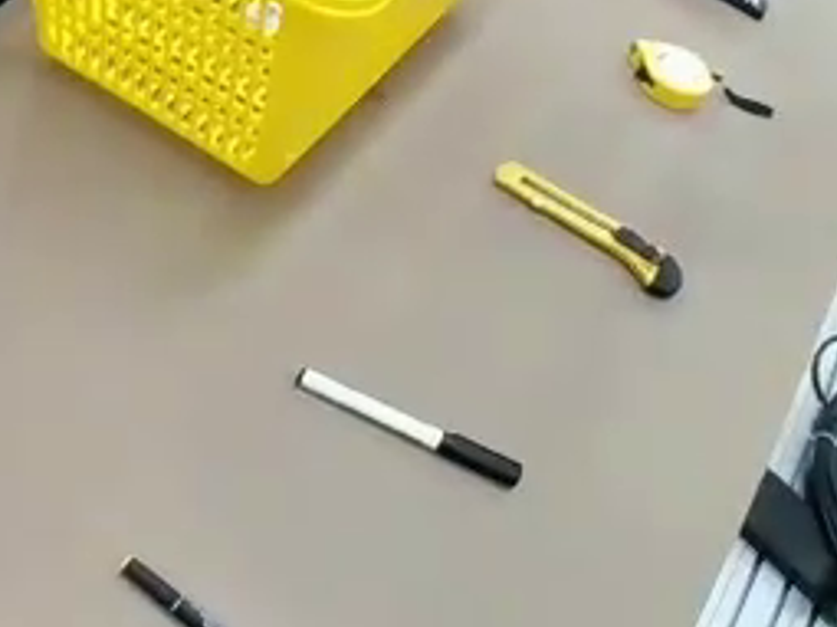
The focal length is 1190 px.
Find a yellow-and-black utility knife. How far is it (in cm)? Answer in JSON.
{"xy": [602, 231], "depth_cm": 77.7}
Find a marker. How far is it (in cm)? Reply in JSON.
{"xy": [136, 569], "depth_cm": 58.3}
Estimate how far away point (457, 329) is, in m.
0.711
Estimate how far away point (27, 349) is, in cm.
64.0
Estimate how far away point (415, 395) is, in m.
0.680
